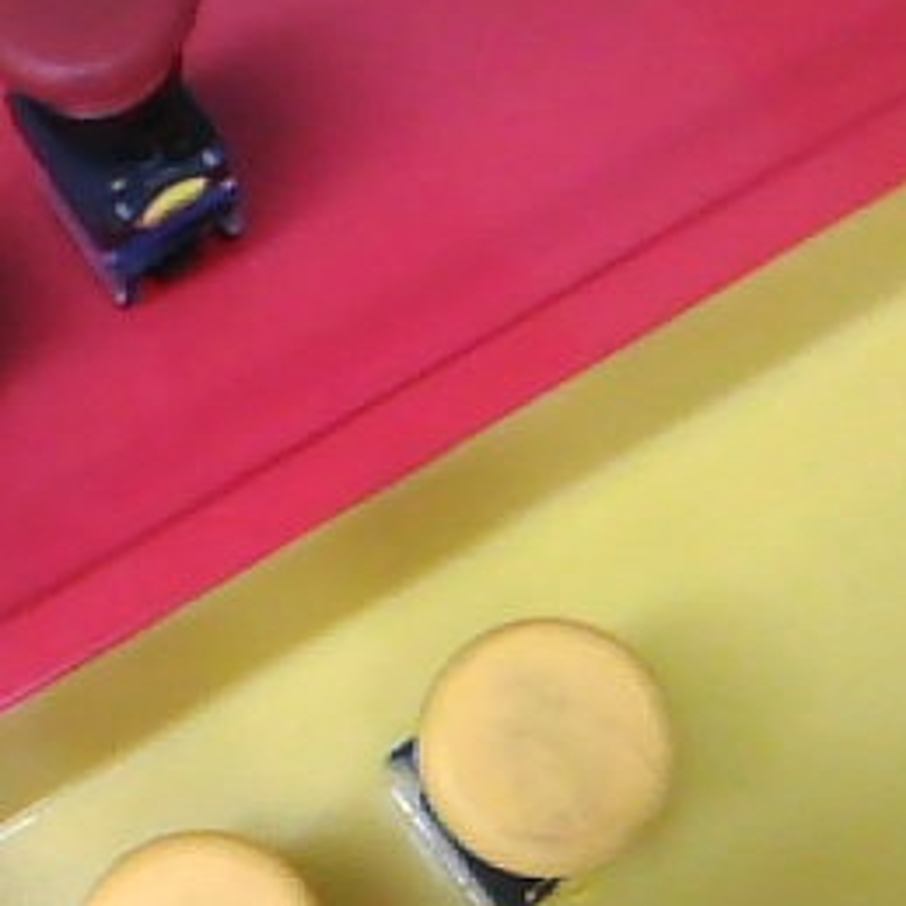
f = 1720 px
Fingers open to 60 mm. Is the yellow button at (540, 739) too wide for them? no
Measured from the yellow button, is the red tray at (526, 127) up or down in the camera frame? up
